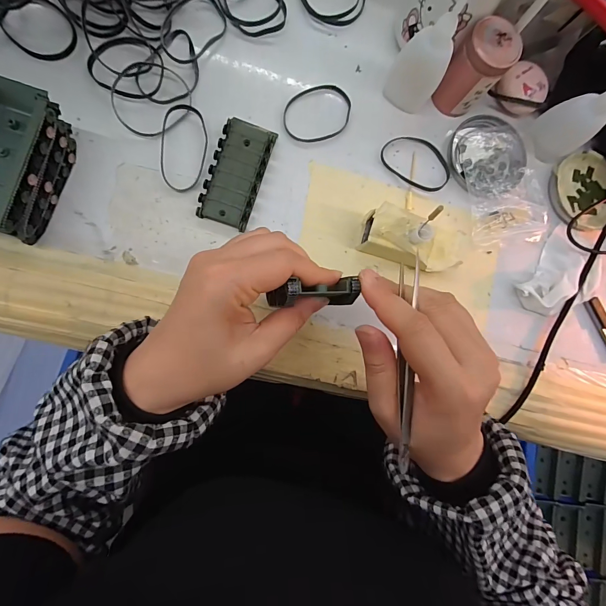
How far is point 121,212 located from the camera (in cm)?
27.8

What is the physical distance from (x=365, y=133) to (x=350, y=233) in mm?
98

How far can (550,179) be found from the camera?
0.34m

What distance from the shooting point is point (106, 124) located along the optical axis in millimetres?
280

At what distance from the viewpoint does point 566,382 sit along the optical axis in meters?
0.32

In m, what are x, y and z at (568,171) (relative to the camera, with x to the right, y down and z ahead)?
(0.277, -0.138, 0.341)

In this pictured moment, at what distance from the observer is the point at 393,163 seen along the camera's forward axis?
31.4 centimetres

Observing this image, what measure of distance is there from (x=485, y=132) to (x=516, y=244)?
117mm

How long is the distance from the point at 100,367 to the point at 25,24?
318 millimetres

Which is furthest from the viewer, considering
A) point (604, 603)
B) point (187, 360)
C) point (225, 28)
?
point (604, 603)

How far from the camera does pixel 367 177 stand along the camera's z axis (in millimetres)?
308

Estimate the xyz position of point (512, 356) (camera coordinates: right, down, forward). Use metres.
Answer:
(0.203, 0.052, 0.317)

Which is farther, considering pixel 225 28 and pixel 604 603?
pixel 604 603

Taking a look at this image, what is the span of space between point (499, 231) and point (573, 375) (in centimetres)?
16.0

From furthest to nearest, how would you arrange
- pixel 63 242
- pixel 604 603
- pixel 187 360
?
pixel 604 603 > pixel 63 242 > pixel 187 360

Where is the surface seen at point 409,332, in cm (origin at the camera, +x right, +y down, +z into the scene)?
(5.7, 1.6, 17.4)

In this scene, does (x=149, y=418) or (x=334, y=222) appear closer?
(x=149, y=418)

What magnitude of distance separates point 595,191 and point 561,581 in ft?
1.20

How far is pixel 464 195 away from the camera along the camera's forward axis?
0.32 metres

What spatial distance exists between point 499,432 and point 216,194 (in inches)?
11.39

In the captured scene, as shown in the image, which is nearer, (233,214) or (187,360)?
(187,360)

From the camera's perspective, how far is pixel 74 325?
25.9 centimetres

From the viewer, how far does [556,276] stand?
1.008 ft
